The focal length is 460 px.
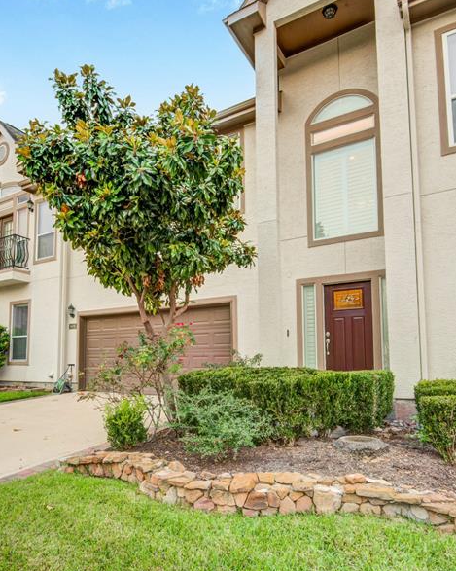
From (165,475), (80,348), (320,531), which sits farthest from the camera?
(80,348)

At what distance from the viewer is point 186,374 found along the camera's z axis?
6.05m

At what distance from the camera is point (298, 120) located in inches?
371

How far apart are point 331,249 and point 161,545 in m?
6.62

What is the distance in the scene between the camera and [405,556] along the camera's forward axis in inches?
117

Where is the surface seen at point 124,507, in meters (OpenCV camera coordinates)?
(-0.82, 1.75, 3.76)

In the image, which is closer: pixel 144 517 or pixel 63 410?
pixel 144 517

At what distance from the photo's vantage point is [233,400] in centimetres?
511

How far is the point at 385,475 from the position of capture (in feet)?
14.0

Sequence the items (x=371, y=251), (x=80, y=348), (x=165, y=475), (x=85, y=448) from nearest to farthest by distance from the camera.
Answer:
(x=165, y=475)
(x=85, y=448)
(x=371, y=251)
(x=80, y=348)

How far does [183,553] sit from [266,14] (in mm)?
9499

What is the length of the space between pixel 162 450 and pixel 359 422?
2391 mm

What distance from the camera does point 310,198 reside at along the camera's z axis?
912 centimetres

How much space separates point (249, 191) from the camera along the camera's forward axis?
10162 millimetres

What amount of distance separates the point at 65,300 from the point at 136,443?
340 inches

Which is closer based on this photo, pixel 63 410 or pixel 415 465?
pixel 415 465

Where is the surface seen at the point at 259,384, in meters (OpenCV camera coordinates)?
(0.34, 1.10, 5.28)

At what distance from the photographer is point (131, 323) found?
12081mm

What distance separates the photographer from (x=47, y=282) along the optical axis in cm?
1339

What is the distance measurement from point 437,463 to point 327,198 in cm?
552

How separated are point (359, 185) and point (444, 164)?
60.1 inches

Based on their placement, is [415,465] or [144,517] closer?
[144,517]

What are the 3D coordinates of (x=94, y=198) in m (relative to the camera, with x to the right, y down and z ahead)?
(-1.55, -1.01, 5.24)
